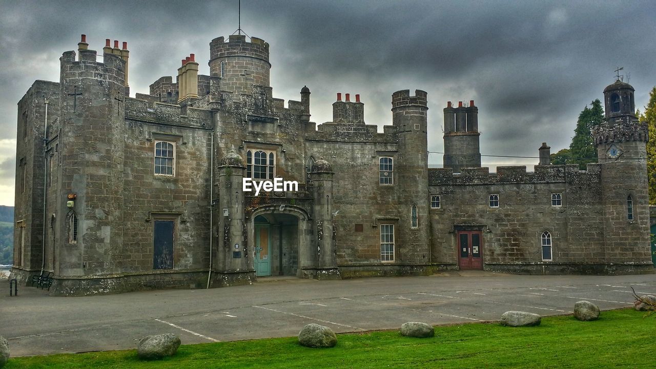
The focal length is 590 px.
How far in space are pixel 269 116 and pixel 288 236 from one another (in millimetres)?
5963

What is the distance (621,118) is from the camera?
31875 millimetres

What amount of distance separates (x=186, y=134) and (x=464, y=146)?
20.6 m

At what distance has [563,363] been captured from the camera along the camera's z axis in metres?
9.30

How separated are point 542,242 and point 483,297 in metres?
14.3

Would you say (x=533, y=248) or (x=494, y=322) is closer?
(x=494, y=322)

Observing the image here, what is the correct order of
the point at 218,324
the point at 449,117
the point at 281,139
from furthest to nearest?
the point at 449,117, the point at 281,139, the point at 218,324

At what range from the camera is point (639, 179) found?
1228 inches

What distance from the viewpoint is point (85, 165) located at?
22734mm

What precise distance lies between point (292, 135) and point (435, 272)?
34.7 feet

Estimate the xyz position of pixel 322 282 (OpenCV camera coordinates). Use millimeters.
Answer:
(-259, 4309, 25938)

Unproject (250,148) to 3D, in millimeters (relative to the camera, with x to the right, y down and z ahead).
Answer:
(-3670, -1719, 28109)

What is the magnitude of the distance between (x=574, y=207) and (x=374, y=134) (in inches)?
453

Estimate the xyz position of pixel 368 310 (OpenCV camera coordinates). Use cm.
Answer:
(111, 348, 1628)

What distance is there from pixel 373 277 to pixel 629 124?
634 inches

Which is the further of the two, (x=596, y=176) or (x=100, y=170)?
(x=596, y=176)

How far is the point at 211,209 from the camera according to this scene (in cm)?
2675

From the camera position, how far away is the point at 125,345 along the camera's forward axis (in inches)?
454

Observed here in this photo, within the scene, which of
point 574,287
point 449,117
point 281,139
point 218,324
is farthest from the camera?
point 449,117

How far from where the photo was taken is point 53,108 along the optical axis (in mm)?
28078

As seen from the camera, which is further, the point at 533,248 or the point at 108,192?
the point at 533,248

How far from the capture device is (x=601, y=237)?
3141 cm

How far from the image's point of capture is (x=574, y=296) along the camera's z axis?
19.4m
